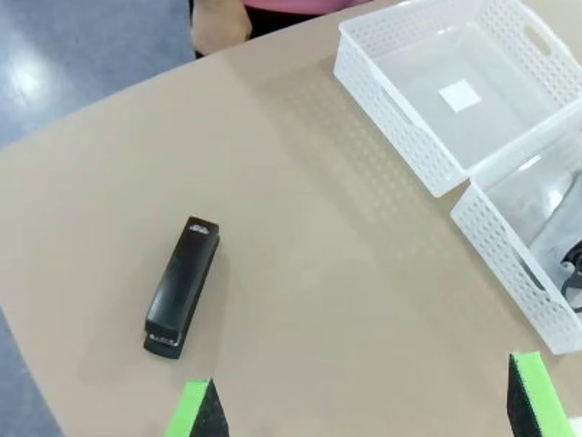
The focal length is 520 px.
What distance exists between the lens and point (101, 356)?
42.0cm

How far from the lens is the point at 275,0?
73.4 cm

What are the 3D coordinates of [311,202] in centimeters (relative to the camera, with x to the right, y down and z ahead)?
(2.1, -1.6, 52.1)

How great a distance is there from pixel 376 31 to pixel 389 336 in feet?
1.13

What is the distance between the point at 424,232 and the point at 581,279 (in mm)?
170

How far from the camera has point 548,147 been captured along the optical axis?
0.62m

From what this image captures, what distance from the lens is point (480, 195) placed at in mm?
477

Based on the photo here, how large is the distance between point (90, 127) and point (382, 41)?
13.81 inches

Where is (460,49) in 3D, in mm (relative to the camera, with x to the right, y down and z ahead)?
(228, -231, 662)

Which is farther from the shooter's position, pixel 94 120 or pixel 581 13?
pixel 581 13

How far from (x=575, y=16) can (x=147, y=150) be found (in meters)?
0.75

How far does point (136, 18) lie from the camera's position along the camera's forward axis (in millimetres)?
1770

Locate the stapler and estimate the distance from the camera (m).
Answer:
(182, 289), 0.406 m

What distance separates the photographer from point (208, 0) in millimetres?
655

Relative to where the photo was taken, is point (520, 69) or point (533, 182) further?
point (520, 69)

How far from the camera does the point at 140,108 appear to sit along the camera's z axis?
0.53 m

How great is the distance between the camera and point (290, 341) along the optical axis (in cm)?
45.7

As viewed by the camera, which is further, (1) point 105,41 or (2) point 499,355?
(1) point 105,41
